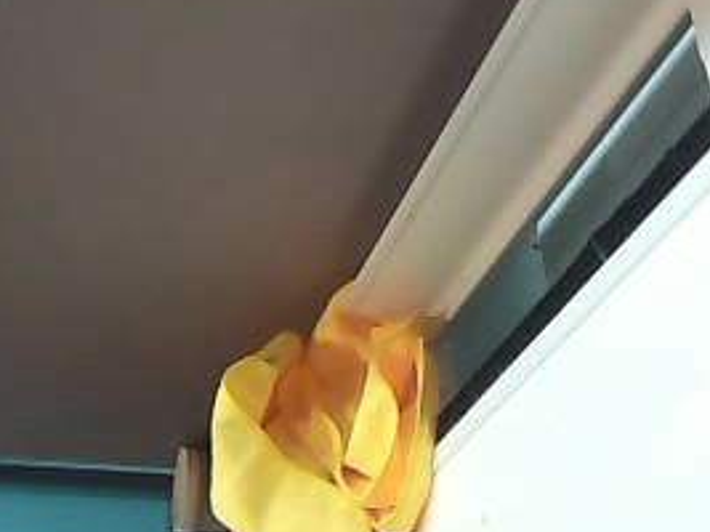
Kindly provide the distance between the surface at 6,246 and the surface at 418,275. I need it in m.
0.268
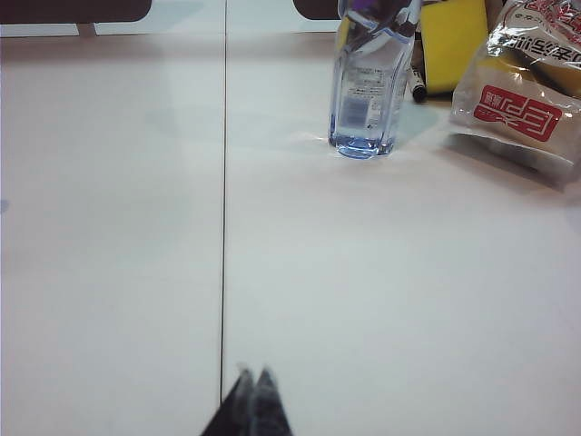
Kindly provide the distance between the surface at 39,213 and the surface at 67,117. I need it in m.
0.155
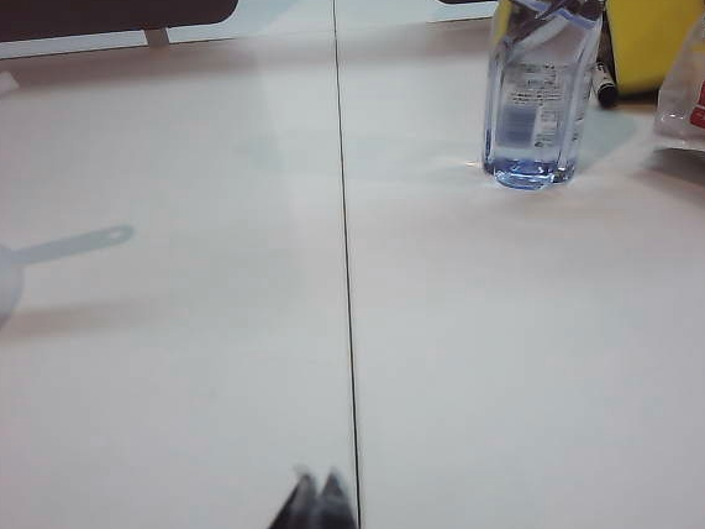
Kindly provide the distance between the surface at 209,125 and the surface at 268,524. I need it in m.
0.353
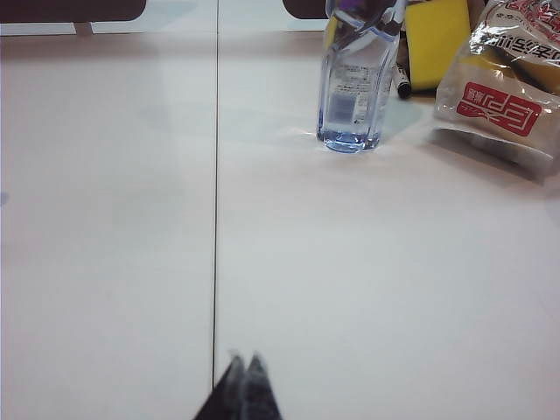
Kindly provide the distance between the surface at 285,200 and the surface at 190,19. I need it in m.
0.504
